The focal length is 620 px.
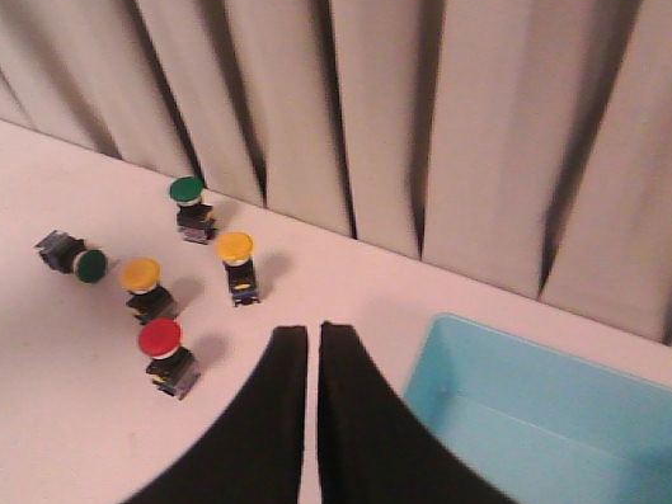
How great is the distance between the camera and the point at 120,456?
56.1 centimetres

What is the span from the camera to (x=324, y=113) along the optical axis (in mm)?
600

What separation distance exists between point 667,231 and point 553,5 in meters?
0.224

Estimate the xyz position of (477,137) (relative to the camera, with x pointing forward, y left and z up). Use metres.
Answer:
(0.520, -0.117, 0.095)

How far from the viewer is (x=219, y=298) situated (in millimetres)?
676

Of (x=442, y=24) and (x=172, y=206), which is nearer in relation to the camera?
(x=442, y=24)

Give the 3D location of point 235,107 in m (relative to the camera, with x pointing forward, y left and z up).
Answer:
(0.668, 0.109, 0.157)

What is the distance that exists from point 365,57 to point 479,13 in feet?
0.340

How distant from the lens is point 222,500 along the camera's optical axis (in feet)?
0.206

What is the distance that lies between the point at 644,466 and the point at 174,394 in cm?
40.7

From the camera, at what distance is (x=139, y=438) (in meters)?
0.572

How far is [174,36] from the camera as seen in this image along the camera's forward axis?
59.6cm

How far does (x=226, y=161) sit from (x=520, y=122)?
0.362m

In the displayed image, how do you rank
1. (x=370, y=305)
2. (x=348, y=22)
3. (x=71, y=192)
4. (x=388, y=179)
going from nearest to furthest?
(x=348, y=22) → (x=388, y=179) → (x=370, y=305) → (x=71, y=192)

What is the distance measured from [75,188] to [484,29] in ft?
1.928

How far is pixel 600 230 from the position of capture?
0.539 meters

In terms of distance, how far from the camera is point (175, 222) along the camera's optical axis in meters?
0.757

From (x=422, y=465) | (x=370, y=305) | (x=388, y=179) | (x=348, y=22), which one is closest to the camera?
(x=422, y=465)

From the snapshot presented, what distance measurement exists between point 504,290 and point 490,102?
0.244 metres

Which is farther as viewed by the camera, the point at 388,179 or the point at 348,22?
the point at 388,179

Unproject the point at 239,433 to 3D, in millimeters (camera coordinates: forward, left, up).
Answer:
(78, 12, -22)

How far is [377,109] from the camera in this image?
1.789 ft

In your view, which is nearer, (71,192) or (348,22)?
(348,22)
